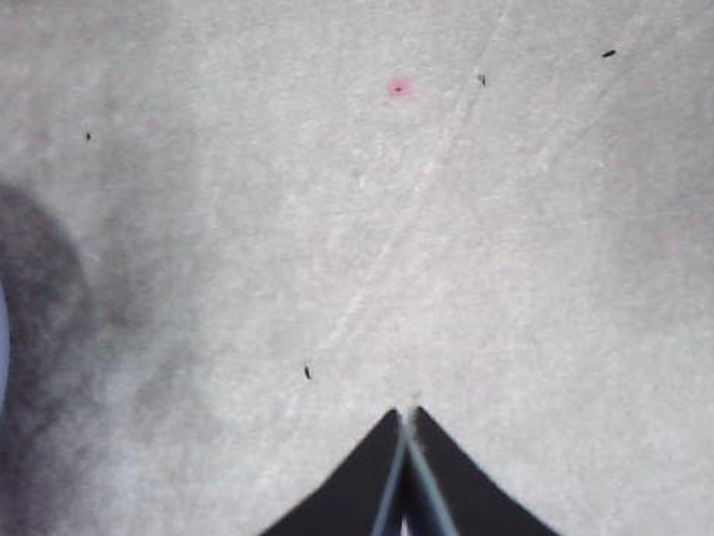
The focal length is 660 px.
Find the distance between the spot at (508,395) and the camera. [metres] Somewhere near 0.267 metres.
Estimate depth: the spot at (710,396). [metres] That's 0.244 metres.
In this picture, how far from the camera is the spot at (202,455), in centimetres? Looks like 30.6 centimetres.
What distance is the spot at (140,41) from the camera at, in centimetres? 34.3 centimetres, roughly.
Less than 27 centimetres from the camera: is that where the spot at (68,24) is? no
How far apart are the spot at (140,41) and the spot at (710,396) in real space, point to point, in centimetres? That's roughly 30.6 centimetres.
